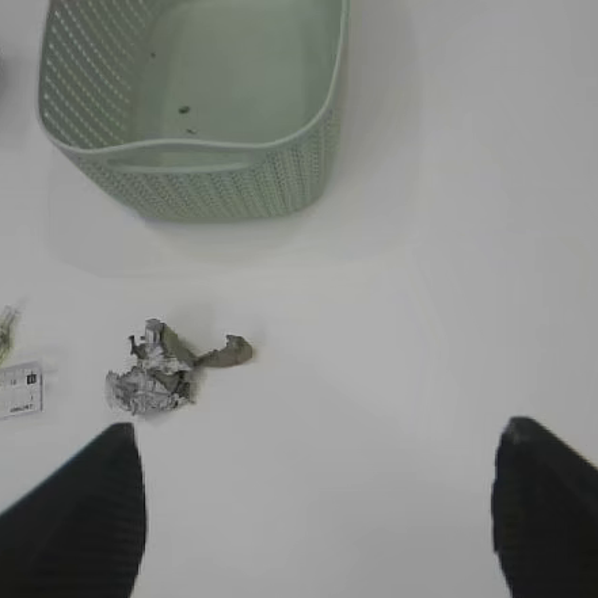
Question: gap between jaw tips and the paper at (157, 385)? (in centimeters) Round it.
Answer: 25cm.

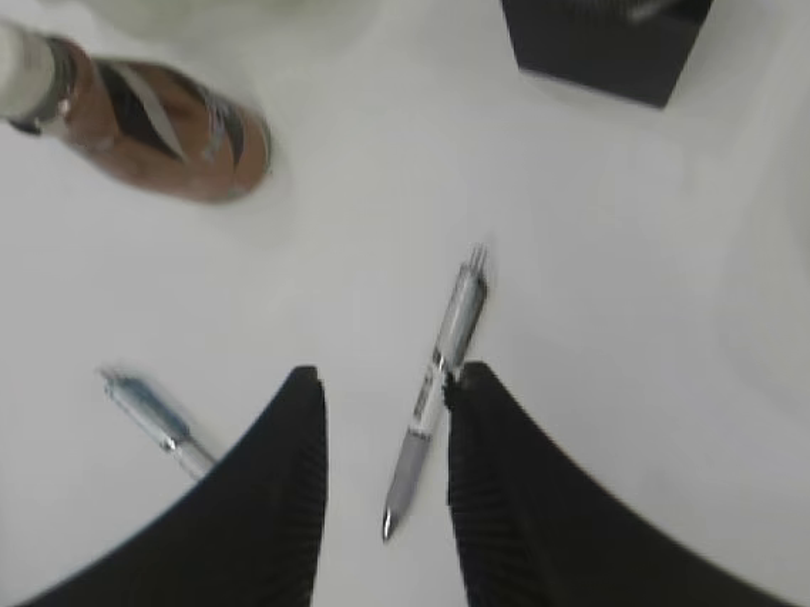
Question: gap between jaw tips and the grey pen at (470, 292)? (in centimeters) Round it.
Answer: 21cm.

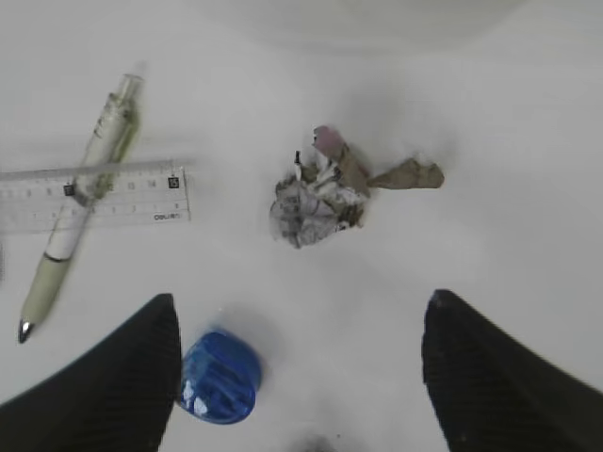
Question: gap between jaw tips and the blue pencil sharpener? (in centimeters) Round it.
Answer: 12cm.

